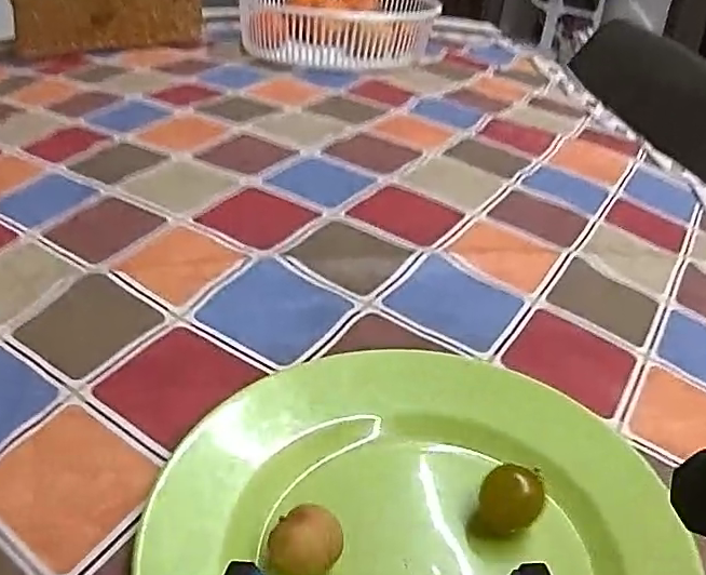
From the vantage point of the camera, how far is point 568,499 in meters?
0.26

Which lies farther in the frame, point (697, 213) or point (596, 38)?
point (596, 38)

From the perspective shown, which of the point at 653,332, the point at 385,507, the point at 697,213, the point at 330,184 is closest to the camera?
the point at 385,507

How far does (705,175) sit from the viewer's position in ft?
2.03

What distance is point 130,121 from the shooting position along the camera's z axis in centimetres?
59.3

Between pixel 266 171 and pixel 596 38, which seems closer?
pixel 266 171

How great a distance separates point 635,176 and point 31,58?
0.75 m

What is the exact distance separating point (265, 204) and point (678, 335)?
0.962 ft

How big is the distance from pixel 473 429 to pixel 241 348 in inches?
4.97

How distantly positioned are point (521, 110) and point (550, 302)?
38.3 cm

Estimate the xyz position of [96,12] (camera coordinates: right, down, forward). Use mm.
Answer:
(-329, -368, 769)

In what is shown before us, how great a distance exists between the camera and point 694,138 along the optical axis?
64.6cm

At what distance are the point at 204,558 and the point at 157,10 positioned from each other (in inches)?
30.11

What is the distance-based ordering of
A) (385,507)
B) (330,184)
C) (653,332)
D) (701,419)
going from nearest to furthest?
(385,507) < (701,419) < (653,332) < (330,184)

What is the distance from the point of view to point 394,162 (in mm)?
548

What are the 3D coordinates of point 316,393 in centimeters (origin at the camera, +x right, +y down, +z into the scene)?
(-1.6, 4.7, 29.2)

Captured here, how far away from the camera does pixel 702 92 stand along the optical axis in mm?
654

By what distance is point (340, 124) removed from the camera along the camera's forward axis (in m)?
0.61

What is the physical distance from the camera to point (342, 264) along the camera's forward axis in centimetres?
41.1

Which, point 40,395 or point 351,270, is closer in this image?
point 40,395

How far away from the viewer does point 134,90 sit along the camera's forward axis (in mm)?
672

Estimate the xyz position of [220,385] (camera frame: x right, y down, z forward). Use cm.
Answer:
(-6.4, 4.6, 31.6)

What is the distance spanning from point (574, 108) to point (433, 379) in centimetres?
56.2
